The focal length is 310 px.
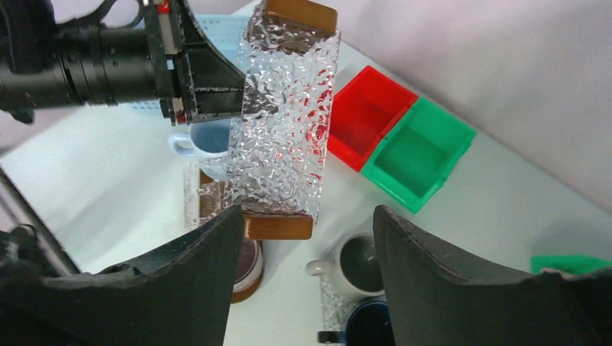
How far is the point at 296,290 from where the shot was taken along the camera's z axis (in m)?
0.490

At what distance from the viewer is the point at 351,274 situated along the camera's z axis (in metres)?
0.487

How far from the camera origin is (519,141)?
61.9 cm

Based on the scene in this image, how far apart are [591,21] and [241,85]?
49.7 cm

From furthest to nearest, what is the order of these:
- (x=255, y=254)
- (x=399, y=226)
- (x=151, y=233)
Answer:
(x=151, y=233) > (x=255, y=254) > (x=399, y=226)

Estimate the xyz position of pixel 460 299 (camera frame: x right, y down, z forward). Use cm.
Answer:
(3.2, 2.6, 6.4)

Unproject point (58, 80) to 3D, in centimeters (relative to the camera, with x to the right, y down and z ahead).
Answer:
(-17.6, -6.6, 21.6)

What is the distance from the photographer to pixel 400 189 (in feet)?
1.732

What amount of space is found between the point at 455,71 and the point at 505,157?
20.0 cm

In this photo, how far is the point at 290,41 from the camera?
0.787 ft

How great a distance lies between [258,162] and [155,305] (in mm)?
186

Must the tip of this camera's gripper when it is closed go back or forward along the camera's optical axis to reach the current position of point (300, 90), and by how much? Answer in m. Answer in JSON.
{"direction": "forward", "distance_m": 0.098}

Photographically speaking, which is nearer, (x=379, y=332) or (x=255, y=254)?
(x=255, y=254)

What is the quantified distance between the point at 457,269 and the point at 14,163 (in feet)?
2.542

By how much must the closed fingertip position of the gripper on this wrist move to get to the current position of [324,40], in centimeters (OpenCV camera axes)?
(1.3, -12.6, 10.0)

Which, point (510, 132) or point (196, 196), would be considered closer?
point (196, 196)

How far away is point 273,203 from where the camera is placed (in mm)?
250

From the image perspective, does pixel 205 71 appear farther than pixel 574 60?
No

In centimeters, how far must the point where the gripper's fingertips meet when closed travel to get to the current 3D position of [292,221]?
9.9

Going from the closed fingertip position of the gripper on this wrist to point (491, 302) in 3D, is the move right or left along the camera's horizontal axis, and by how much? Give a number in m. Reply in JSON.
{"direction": "right", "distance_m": 0.032}

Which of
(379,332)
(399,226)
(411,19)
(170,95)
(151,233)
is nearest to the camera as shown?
(399,226)

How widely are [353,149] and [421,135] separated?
0.146m

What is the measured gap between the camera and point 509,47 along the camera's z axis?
0.519m

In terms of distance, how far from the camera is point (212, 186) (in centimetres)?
47.1

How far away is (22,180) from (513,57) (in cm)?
89.8

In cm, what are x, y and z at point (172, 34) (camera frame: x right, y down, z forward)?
(-10.2, -10.5, 23.1)

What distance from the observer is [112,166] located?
1.900 feet
